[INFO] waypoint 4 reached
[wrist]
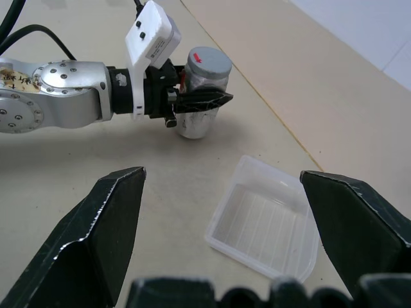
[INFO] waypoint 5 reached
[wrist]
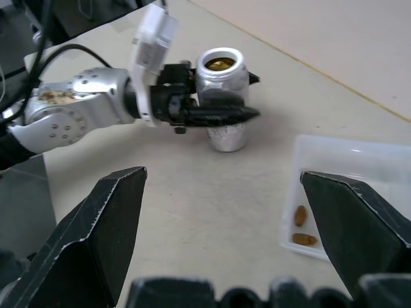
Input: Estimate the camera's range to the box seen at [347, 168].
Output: 26.4cm
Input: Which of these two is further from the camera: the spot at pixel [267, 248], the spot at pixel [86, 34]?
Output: the spot at pixel [86, 34]
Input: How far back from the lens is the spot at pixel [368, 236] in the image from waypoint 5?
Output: 6.6cm
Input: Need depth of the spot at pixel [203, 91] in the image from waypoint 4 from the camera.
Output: 28.7cm
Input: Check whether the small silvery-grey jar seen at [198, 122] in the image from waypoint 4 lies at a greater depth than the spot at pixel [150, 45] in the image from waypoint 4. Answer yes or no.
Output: yes
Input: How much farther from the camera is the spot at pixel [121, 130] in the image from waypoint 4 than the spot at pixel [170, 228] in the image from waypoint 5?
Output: 6.8cm
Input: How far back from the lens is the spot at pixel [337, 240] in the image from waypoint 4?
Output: 7.9cm
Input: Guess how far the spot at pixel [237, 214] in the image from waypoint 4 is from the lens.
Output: 28.9cm
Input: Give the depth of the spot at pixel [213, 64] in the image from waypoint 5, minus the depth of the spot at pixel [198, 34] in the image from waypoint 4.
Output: -27.3cm
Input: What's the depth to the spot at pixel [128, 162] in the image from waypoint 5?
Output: 32.0cm
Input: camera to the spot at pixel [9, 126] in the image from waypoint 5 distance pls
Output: 26.6cm
